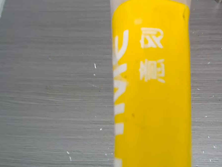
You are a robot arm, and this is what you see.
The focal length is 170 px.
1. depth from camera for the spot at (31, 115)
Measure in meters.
Roughly 0.379 m from the viewpoint.
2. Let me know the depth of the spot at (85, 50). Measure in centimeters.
Around 38.3 cm.
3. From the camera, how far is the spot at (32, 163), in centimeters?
Its depth is about 35.7 cm.
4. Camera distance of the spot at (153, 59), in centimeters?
Maybe 6.2 cm.
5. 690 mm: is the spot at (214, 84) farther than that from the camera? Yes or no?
No
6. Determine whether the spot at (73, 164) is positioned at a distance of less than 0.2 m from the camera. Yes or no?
No
